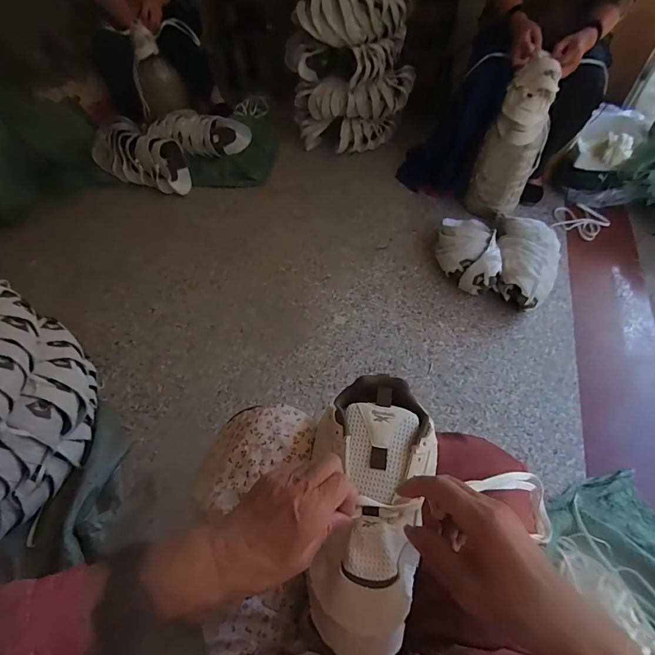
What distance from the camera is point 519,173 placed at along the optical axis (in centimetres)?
126.0

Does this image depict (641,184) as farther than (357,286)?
Yes

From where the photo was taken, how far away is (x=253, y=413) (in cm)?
44.9

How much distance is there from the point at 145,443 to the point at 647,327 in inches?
54.88

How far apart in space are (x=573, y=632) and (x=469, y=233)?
1075 millimetres

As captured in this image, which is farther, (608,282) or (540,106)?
(608,282)

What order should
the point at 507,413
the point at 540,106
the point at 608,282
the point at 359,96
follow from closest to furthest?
the point at 507,413, the point at 540,106, the point at 608,282, the point at 359,96

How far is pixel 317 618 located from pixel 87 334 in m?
1.003

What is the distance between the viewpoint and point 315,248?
4.255ft

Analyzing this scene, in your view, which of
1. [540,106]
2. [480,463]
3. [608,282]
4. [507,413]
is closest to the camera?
[480,463]

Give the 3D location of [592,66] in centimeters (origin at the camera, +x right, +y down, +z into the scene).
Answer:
(78.2, -76.8, 112.3)

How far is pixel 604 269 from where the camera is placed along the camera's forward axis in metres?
1.315

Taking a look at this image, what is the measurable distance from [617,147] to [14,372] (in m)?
1.834

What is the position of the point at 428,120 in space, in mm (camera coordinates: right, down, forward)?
(473, -964, 1777)

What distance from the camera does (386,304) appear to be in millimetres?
1138

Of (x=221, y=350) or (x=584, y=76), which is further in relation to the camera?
(x=584, y=76)

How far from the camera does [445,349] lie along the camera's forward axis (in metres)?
1.038

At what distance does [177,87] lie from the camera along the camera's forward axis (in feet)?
5.421

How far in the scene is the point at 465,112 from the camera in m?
1.310

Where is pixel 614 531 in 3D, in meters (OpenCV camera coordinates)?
(0.560, 0.399, 0.744)

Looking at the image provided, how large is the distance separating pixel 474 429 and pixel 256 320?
64.3 cm

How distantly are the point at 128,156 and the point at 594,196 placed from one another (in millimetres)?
1813

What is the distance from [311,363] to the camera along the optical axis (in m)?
1.005
